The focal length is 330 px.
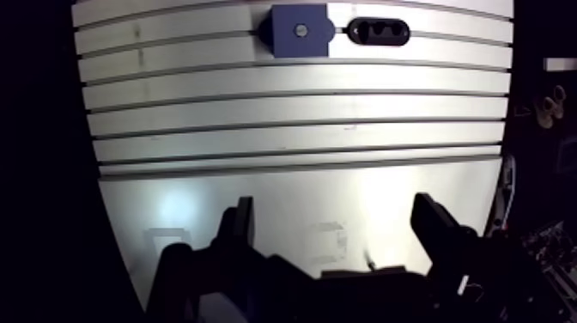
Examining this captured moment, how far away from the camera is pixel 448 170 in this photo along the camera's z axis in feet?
1.853

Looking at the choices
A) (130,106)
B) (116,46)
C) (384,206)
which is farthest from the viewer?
(384,206)

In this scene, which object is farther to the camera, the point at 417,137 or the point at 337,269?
the point at 337,269

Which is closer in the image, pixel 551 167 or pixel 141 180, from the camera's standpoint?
pixel 141 180

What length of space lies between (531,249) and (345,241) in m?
2.065

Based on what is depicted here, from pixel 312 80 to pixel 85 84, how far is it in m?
0.393

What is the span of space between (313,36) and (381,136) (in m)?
0.222

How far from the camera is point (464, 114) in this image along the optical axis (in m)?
0.533

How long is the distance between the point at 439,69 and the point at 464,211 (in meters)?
0.302

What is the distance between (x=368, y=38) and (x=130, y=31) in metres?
0.376

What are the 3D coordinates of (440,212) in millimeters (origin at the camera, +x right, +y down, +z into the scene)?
(76, 22, 139)

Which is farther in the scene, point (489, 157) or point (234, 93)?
point (489, 157)

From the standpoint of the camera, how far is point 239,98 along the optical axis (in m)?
0.520

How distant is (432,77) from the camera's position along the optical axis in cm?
50.7

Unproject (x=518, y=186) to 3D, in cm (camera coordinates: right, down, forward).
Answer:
(155.4, 14.1, 169.6)

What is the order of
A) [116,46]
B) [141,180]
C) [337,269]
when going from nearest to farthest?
1. [116,46]
2. [141,180]
3. [337,269]

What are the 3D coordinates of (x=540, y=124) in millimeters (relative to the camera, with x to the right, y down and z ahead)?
(1610, -243, 1519)

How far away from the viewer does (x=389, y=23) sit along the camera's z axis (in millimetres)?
456

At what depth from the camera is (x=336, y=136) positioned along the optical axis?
1.791 ft

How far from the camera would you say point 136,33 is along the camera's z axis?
46.6cm

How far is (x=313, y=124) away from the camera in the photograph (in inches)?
21.21

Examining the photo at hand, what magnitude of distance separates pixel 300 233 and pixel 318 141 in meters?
0.179

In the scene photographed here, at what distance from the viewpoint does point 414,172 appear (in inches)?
22.25
